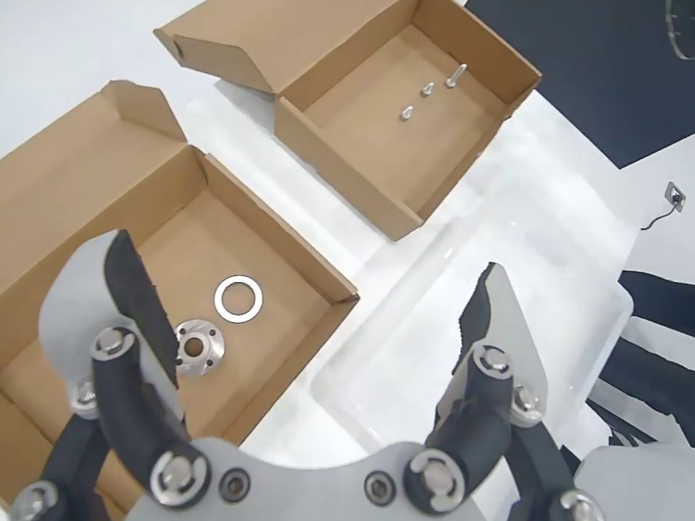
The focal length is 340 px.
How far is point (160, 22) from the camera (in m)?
1.308
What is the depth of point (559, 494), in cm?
6.8
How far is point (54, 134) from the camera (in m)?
0.453
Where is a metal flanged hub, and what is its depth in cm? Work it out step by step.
Pixel: (201, 346)
Edges: (199, 319), (201, 375)
Span in pixels = √((201 - 199)² + (375 - 319)²) = 56 px
True span ≈ 5.6 cm
Distance = focal length × true span / span in pixels = 340 × 5.6 / 56 = 34.0 cm
